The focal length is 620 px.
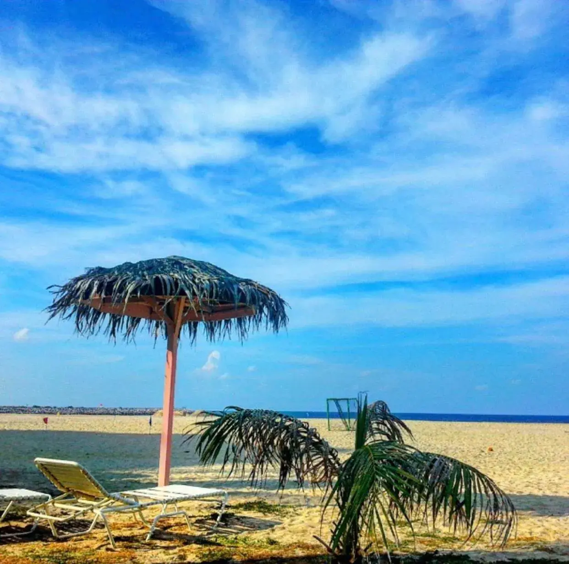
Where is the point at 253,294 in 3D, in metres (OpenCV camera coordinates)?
(-0.36, 0.15, 7.17)

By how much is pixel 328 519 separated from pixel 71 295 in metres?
3.68

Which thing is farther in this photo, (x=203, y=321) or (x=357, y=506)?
(x=203, y=321)

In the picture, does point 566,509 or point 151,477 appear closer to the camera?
point 566,509

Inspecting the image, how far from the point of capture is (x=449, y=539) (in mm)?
5496

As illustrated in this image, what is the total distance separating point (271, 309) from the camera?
7562 millimetres

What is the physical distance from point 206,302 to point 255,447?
2.90 metres

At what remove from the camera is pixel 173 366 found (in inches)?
285

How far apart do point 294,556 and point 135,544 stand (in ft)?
4.41

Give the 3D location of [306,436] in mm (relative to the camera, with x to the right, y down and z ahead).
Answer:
(159, 1128, 4523)

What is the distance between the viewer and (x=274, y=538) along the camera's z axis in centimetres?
537

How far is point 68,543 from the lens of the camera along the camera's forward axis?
5.07 m

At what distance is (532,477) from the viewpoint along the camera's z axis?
10.4 metres

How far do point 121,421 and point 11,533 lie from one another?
3129 centimetres

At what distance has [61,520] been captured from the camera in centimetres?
514

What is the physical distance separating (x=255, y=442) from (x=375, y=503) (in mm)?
1313

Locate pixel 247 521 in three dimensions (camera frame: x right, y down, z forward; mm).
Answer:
(-364, 2366, 6113)

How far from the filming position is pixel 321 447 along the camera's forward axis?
459cm

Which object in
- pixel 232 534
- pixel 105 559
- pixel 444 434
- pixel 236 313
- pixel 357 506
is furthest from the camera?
pixel 444 434

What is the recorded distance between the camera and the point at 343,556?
444 cm

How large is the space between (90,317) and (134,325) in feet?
2.36

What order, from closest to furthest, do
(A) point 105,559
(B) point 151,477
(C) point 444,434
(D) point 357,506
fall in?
(D) point 357,506 → (A) point 105,559 → (B) point 151,477 → (C) point 444,434

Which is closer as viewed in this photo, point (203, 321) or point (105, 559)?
point (105, 559)
